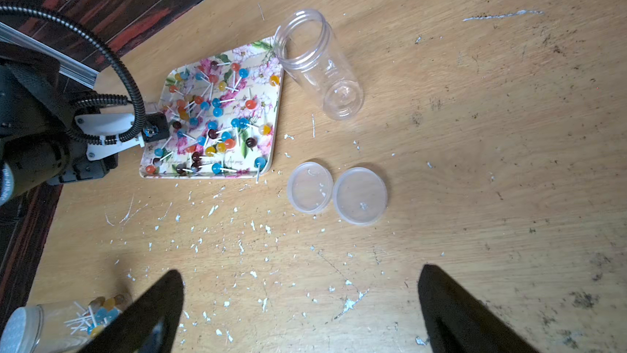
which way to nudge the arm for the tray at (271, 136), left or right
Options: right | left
left
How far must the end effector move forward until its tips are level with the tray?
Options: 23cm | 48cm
23cm
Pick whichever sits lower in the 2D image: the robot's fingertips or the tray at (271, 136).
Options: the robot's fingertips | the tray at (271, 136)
the robot's fingertips
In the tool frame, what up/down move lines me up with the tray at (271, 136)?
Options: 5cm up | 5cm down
5cm down
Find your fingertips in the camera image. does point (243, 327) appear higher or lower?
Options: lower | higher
lower
